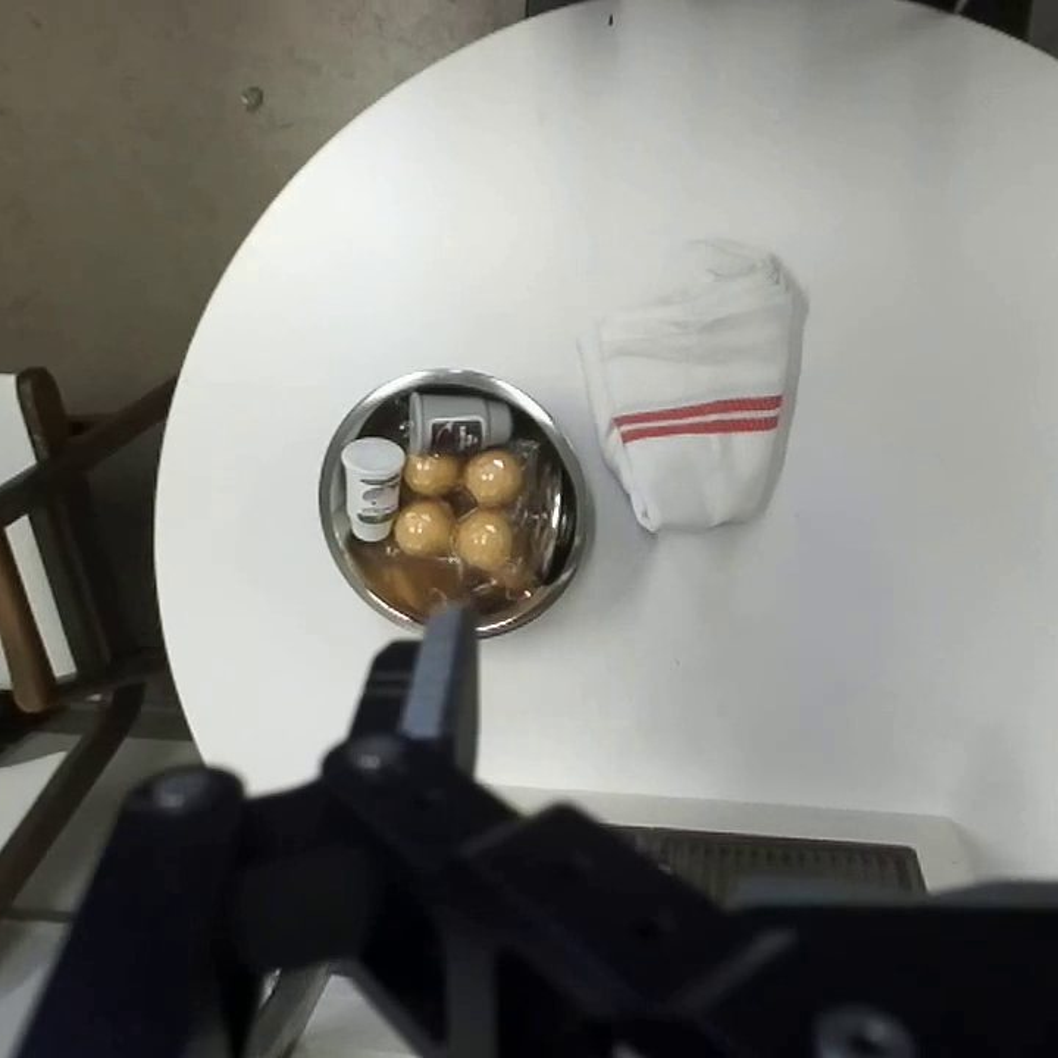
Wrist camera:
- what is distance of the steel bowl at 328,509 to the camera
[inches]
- The camera sees the steel bowl at 328,509 at a depth of 33.2 inches.
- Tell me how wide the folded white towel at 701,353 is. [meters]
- For the folded white towel at 701,353, the width is 0.160 meters.
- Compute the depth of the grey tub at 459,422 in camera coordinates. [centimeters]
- The depth of the grey tub at 459,422 is 80.8 centimeters.
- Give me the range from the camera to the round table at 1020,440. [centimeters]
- Along the camera's viewing axis, the round table at 1020,440 is 82.9 centimeters out.
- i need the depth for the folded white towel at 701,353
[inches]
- The range from the camera to the folded white towel at 701,353 is 32.0 inches.
